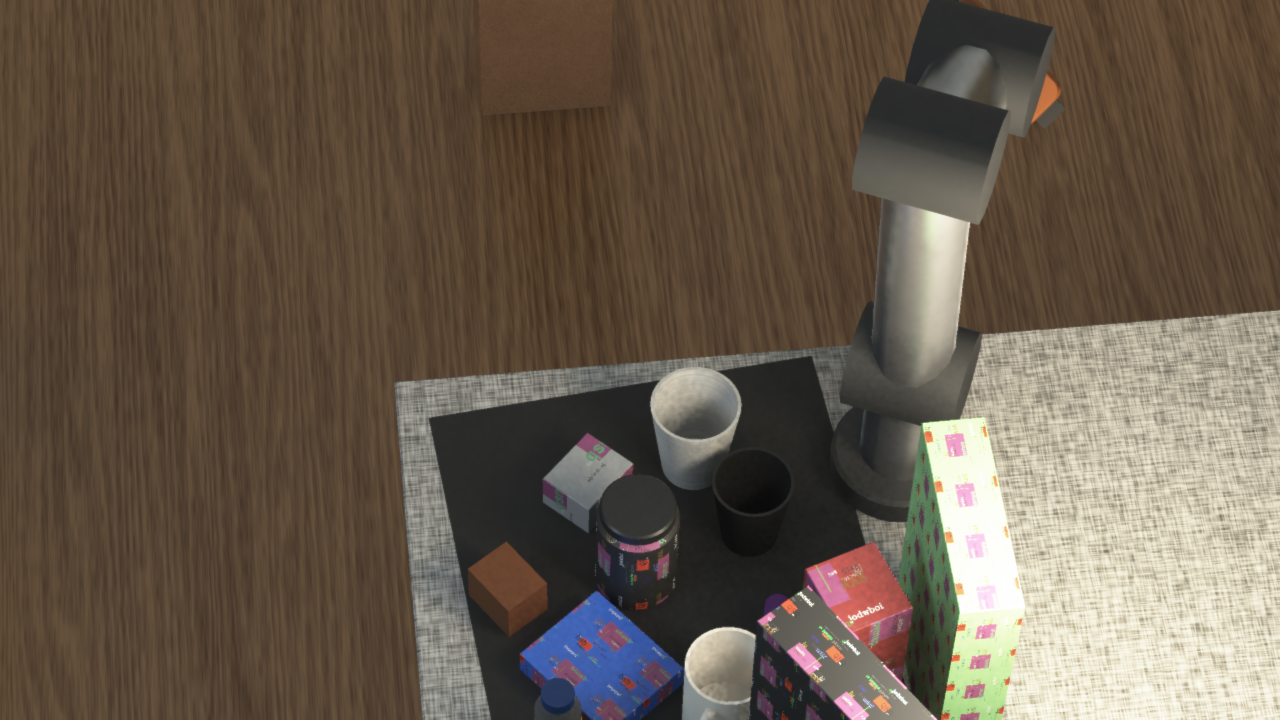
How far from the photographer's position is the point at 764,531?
327.9 centimetres

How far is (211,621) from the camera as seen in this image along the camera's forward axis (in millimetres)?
4242

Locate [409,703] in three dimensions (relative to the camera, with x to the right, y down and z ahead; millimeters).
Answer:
(-273, 406, 4183)

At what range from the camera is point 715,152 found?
15.286 ft

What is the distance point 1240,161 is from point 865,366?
1.596 metres

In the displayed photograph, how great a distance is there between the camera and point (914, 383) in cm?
319.2

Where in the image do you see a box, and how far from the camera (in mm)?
[959,576], 2956 mm

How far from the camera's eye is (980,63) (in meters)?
2.954

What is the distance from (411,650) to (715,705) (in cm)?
114.8

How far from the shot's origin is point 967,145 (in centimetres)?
285.6

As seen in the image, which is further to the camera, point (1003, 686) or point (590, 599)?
point (590, 599)

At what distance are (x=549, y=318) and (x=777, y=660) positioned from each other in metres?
1.607

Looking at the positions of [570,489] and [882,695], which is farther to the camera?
[570,489]

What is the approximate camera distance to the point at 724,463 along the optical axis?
10.771ft

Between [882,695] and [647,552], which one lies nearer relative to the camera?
[882,695]

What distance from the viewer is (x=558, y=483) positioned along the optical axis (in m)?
3.318

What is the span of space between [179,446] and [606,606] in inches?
49.38

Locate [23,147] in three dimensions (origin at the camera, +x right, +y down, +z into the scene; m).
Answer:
(-0.810, -0.279, 4.645)
